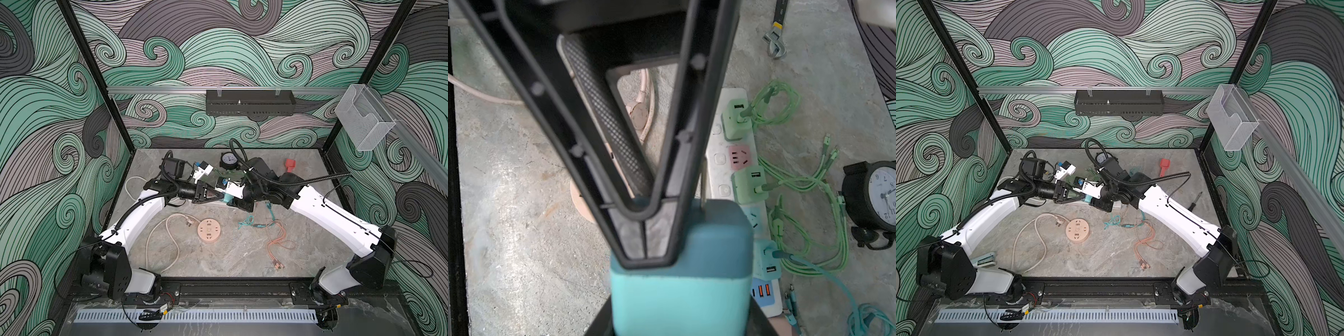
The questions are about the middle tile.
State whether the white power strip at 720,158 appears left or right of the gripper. Looks like right.
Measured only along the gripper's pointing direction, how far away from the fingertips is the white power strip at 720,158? 24.9 centimetres.
